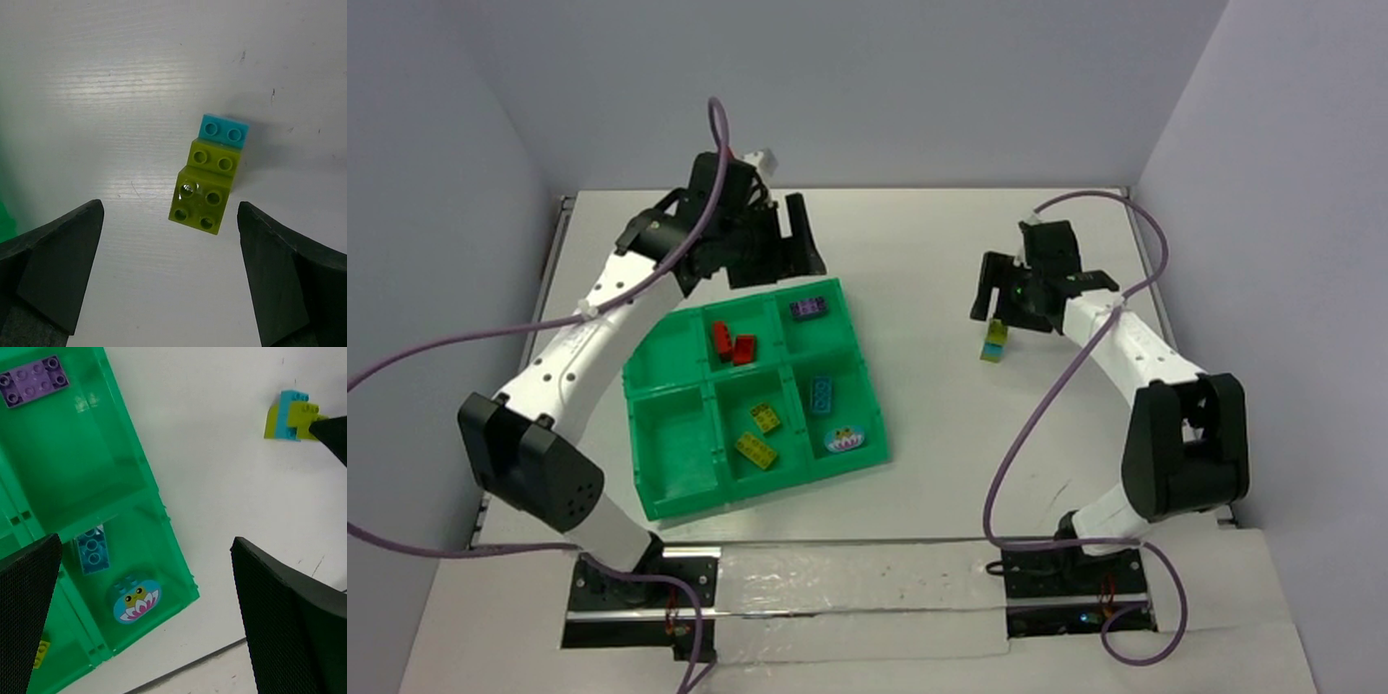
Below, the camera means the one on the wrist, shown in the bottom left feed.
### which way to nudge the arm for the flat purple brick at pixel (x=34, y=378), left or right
Left

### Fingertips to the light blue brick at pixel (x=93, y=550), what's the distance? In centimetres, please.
About 23 centimetres

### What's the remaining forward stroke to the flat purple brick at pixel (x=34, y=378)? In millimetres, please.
About 208 millimetres

